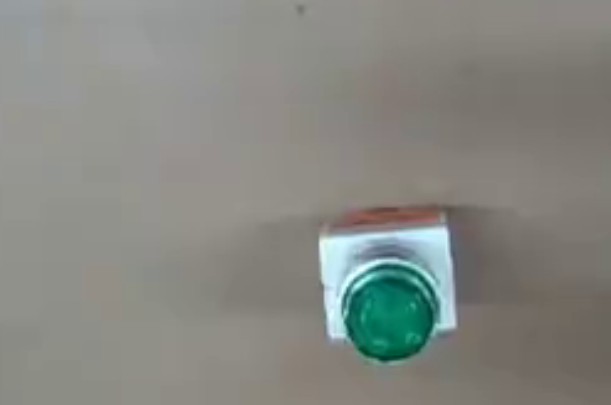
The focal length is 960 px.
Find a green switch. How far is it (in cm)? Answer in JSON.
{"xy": [389, 295], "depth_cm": 23.8}
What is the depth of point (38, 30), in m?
0.295
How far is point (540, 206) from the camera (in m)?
0.304
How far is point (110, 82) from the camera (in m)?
0.298
